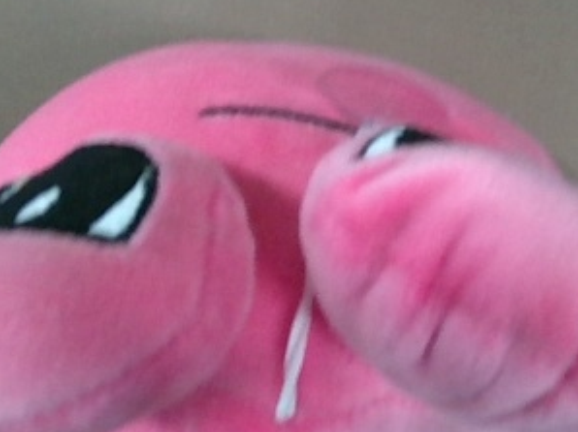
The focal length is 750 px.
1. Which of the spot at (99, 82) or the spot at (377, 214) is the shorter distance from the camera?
spot at (377, 214)
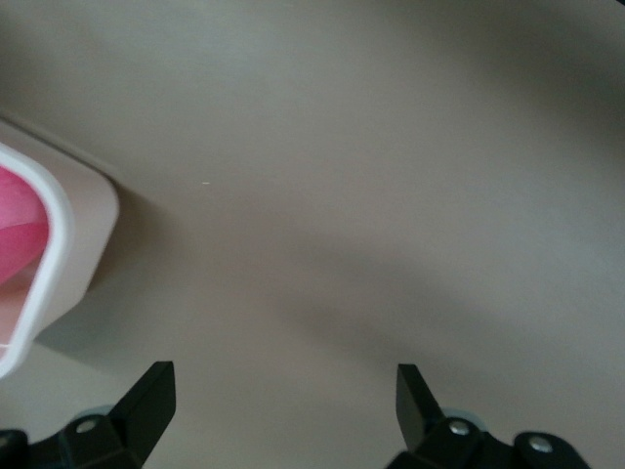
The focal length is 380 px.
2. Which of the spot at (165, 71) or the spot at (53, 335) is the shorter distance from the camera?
spot at (165, 71)
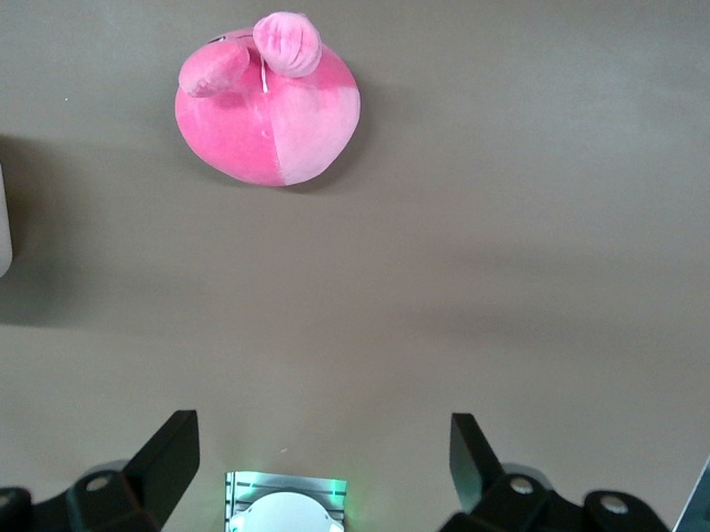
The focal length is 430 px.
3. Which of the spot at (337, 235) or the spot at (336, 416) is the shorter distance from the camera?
spot at (337, 235)
